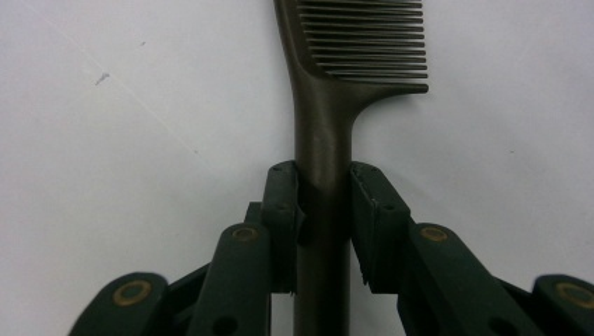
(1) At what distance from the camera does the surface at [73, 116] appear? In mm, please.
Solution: about 111mm
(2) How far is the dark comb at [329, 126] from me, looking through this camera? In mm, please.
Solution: about 84mm
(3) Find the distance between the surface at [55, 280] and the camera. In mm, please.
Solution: about 119mm
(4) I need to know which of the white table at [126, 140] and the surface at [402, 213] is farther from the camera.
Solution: the white table at [126, 140]
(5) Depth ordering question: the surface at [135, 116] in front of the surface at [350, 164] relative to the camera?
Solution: no
